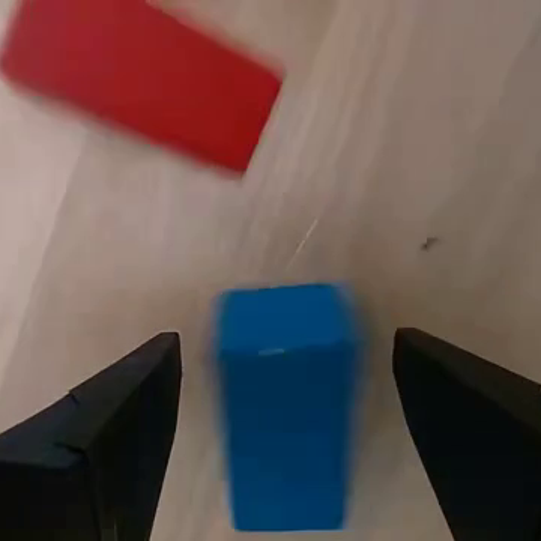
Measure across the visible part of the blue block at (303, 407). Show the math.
True size ≈ 2.8 cm
Endpoints: (222, 411), (353, 405)
Apparent size = √((353 - 222)² + (411 - 405)²) = 131 px
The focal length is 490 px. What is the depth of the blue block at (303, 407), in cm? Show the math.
Distance = focal length · true size / apparent size = 490 · 2.8 / 131 = 10.5 cm
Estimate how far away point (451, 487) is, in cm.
8.1
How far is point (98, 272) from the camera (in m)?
0.129
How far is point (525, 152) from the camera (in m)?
0.120
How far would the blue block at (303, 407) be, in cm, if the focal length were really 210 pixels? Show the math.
Distance = focal length · true size / apparent size = 210 · 2.8 / 131 = 4.5 cm
